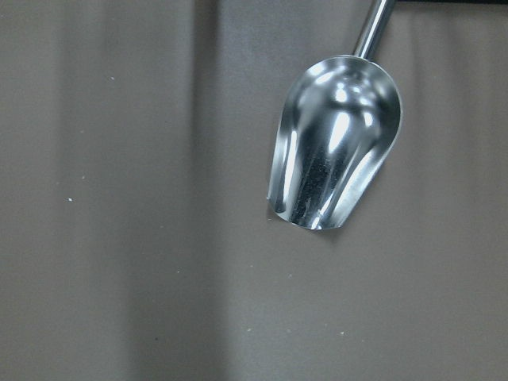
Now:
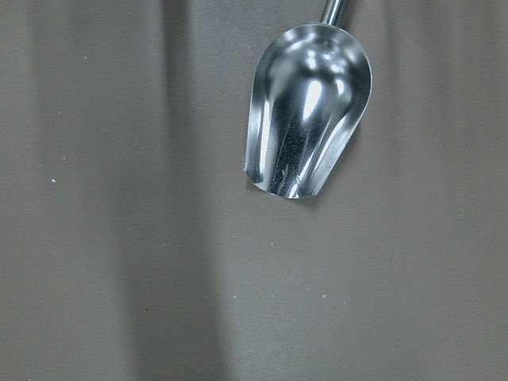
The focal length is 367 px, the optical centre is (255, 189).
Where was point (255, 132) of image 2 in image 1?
[280, 161]
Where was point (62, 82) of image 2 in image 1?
[87, 101]
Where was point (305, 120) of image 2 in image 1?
[330, 151]
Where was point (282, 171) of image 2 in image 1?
[305, 201]
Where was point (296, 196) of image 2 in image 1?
[318, 227]
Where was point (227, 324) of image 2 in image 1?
[239, 358]
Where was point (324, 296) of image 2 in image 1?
[342, 333]
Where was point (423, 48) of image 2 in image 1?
[450, 85]
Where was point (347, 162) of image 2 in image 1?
[370, 195]
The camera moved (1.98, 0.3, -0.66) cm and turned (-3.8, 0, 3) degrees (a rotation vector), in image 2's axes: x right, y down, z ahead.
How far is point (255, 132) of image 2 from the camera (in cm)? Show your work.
Match in image 1: (280, 161)
Lens distortion: small
Without the rotation = (280, 161) rotated by (3.8, 0, -3) degrees = (278, 135)
Shift in x = 278 − 255 = 23 px
Pixels from centre = 278 − 255 = 23 px
Depth = (focal length × move right − pixels from centre × move ahead) / shift = (367 × 1.98 − 23 × (-0.66)) / 23 = (726.66 − (-15.18)) / 23 = 741.84 / 23 = 32.3 cm
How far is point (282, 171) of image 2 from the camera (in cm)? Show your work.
Match in image 1: (305, 201)
Lens distortion: small
Without the rotation = (305, 201) rotated by (3.8, 0, -3) degrees = (305, 174)
Shift in x = 305 − 282 = 23 px
Pixels from centre = 305 − 255 = 50 px
Depth = (focal length × move right − pixels from centre × move ahead) / shift = (367 × 1.98 − 50 × (-0.66)) / 23 = (726.66 − (-33)) / 23 = 759.66 / 23 = 33.0 cm
